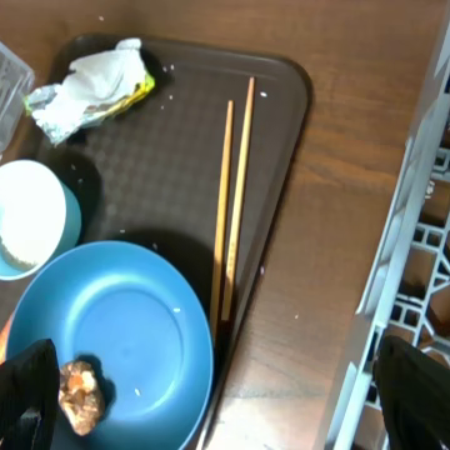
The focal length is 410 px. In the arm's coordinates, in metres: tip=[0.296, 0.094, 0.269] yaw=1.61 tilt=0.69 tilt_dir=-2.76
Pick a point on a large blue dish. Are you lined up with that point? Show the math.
Large blue dish: at (109, 301)
Spot straight below the gripper: (304, 328)
Gap right in the image ≈ -0.189 m
Gap up in the image ≈ 0.021 m
Image right, in the arm's axes = (cos(yaw), sin(yaw)) = (cos(1.61), sin(1.61)) = (-0.039, 0.999)
Image up, in the arm's axes = (-sin(yaw), cos(yaw)) = (-0.999, -0.039)
Move = gap right × image right + gap up × image up = -0.189 × (-0.039, 0.999) + 0.021 × (-0.999, -0.039) = (-0.014, -0.190) m
New position = tip + move = (0.296, 0.094) + (-0.014, -0.190) = (0.282, -0.096) m
Length of the move = √((-0.014)² + (-0.190)²) = 0.191 m
Lined up (within 0.02 m)? 0.191 ≥ 0.02, so no
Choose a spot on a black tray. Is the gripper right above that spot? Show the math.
Black tray: at (138, 166)
Spot straight below the gripper: (304, 328)
Gap right in the image ≈ -0.165 m
Gap up in the image ≈ 0.161 m
Image right, in the arm's axes = (cos(yaw), sin(yaw)) = (cos(1.61), sin(1.61)) = (-0.039, 0.999)
Image up, in the arm's axes = (-sin(yaw), cos(yaw)) = (-0.999, -0.039)
Move = gap right × image right + gap up × image up = -0.165 × (-0.039, 0.999) + 0.161 × (-0.999, -0.039) = (-0.154, -0.171) m
New position = tip + move = (0.296, 0.094) + (-0.154, -0.171) = (0.142, -0.077) m
Length of the move = √((-0.154)² + (-0.171)²) = 0.230 m
Lined up (within 0.02 m)? 0.230 ≥ 0.02, so no
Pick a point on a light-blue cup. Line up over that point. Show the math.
Light-blue cup: at (23, 181)
Spot straight below the gripper: (304, 328)
Gap right in the image ≈ -0.285 m
Gap up in the image ≈ 0.145 m
Image right, in the arm's axes = (cos(yaw), sin(yaw)) = (cos(1.61), sin(1.61)) = (-0.039, 0.999)
Image up, in the arm's axes = (-sin(yaw), cos(yaw)) = (-0.999, -0.039)
Move = gap right × image right + gap up × image up = -0.285 × (-0.039, 0.999) + 0.145 × (-0.999, -0.039) = (-0.134, -0.290) m
New position = tip + move = (0.296, 0.094) + (-0.134, -0.290) = (0.162, -0.196) m
Length of the move = √((-0.134)² + (-0.290)²) = 0.319 m
Already lined up (within 0.02 m)? 0.319 ≥ 0.02, so no
